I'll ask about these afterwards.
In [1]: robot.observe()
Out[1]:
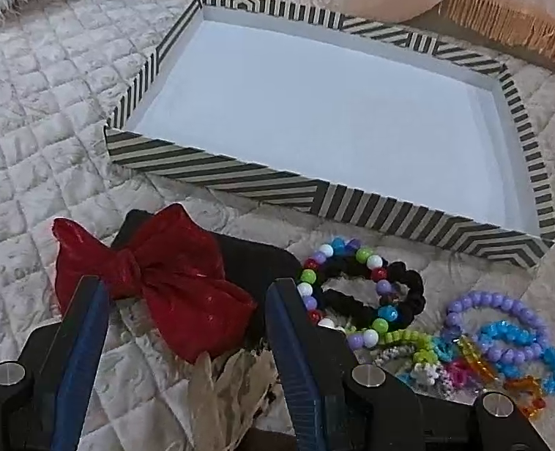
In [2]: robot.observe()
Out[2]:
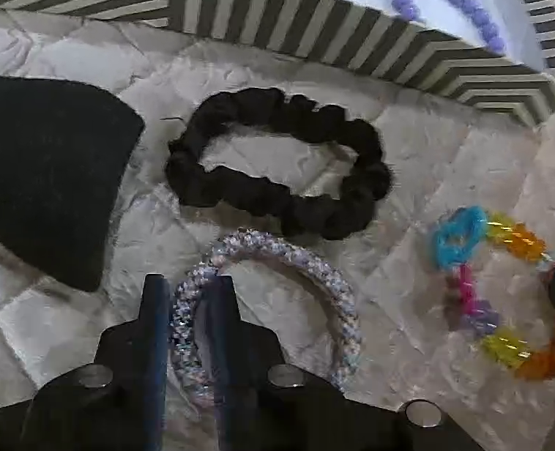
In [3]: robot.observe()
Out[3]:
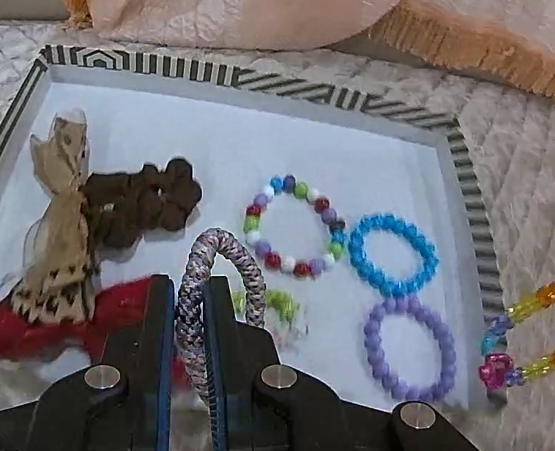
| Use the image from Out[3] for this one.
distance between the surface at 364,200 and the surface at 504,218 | 5.3 inches |
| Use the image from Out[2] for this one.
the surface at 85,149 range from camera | 4.3 inches |
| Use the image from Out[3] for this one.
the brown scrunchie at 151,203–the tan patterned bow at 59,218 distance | 2.2 inches |
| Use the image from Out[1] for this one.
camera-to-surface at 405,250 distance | 11.8 inches |
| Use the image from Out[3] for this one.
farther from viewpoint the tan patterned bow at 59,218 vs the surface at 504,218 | the surface at 504,218 |
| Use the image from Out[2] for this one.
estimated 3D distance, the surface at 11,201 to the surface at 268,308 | 3.1 inches |
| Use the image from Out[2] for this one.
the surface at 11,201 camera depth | 3.9 inches |
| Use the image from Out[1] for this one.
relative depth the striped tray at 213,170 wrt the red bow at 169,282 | 3.1 inches |
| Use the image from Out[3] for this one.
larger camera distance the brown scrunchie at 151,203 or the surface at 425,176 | the surface at 425,176 |
